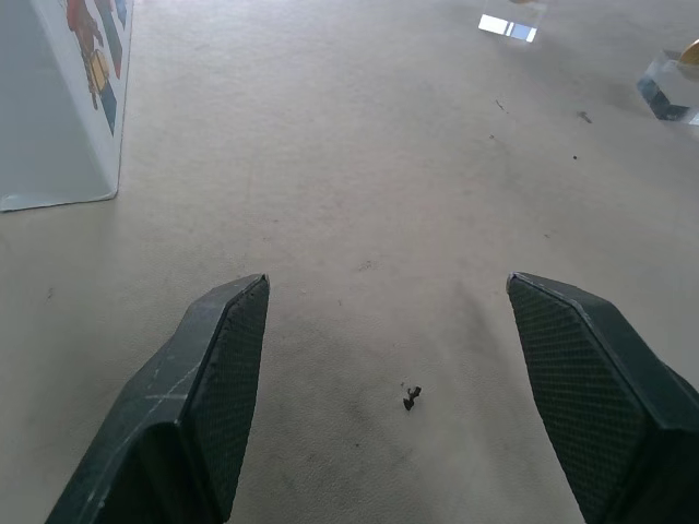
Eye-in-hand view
Comparing how far the spot at pixel (305,335) and the spot at pixel (185,324) are from the camera, the nearer is the spot at pixel (185,324).
Comparing how far the spot at pixel (218,337) and the spot at pixel (437,218) are from the camera, the nearer is the spot at pixel (218,337).
Comparing how far the spot at pixel (121,214) and the spot at pixel (276,356) are from the camera, the nearer is the spot at pixel (276,356).
The distance between the lens and the spot at pixel (458,326) is 12 centimetres.
